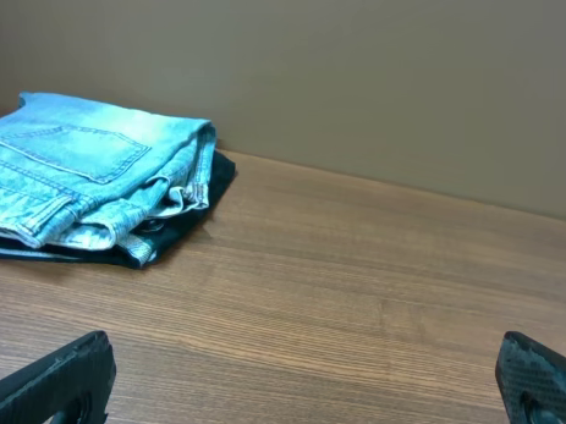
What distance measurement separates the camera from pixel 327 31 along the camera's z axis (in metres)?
0.523

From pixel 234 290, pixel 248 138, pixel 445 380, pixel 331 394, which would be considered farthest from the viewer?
pixel 248 138

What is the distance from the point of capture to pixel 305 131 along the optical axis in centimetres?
60.0

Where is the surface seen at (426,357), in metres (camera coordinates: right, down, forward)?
(0.121, 0.123, 0.327)

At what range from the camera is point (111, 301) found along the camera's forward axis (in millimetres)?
329

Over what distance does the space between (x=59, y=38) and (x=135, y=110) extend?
0.483 feet

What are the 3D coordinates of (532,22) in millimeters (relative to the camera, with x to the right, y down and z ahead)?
(319, -243, 482)

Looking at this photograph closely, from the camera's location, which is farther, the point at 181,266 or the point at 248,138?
the point at 248,138

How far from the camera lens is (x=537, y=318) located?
0.393 meters

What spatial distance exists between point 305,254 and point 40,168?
0.890ft

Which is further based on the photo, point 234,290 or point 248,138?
point 248,138

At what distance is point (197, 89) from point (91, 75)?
0.159m

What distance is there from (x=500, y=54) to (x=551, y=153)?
0.177 m

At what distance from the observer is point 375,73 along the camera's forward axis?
54.2 centimetres

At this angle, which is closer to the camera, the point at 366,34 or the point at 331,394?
the point at 331,394

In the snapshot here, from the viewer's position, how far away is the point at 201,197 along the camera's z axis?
44.6 centimetres

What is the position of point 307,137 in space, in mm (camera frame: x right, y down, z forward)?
(38, -114, 604)

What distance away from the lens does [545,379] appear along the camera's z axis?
73 mm

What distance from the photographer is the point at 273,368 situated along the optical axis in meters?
0.296

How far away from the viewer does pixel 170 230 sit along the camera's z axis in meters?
0.389

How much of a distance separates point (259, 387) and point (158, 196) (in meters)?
0.208

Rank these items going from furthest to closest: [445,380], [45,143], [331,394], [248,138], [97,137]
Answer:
[248,138] > [97,137] > [45,143] > [445,380] > [331,394]

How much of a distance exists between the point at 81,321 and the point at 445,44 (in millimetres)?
519
